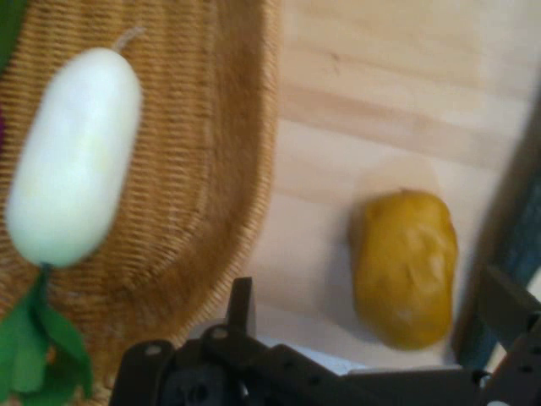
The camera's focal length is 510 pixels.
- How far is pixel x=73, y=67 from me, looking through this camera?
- Depth: 29.1 centimetres.
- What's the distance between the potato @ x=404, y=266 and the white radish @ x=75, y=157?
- 18.4 centimetres or so.
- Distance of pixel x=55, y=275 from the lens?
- Roughly 32.8 centimetres.
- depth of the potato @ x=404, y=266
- Around 27.4 centimetres.
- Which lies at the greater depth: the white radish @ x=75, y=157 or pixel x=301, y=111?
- It's pixel x=301, y=111.
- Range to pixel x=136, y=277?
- 32.6 centimetres or so.
